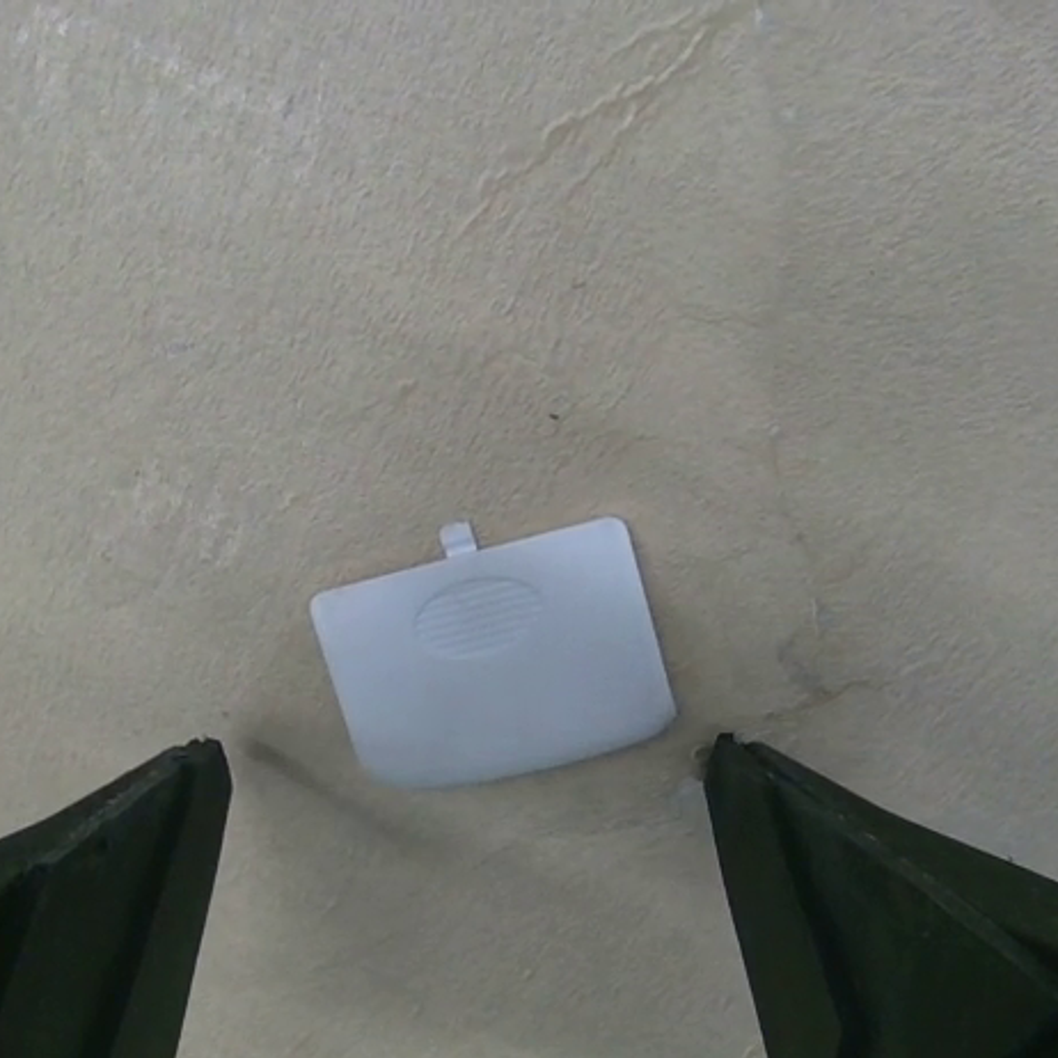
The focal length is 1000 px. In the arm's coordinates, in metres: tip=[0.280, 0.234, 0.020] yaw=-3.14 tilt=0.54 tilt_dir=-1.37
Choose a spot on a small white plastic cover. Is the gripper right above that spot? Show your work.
Small white plastic cover: pixel (493, 653)
Spot straight below the gripper: (470, 732)
Offset right in the image ≈ 0.003 m
Offset up in the image ≈ 0.012 m
Image right, in the arm's axes = (cos(yaw), sin(yaw)) = (cos(-3.14), sin(-3.14)) = (-1.000, -0.002)
Image up, in the arm's axes = (-sin(yaw), cos(yaw)) = (0.002, -1.000)
Move = offset right * image right + offset up * image up = 0.003 * (-1.000, -0.002) + 0.012 * (0.002, -1.000) = (-0.003, -0.012) m
Target = tip + move = (0.280, 0.234) + (-0.003, -0.012) = (0.277, 0.222) m
Distance to move = sqrt((-0.003)^2 + (-0.012)^2) = 0.012 m
Lined up (within 0.02 m)? 0.012 < 0.02, so yes
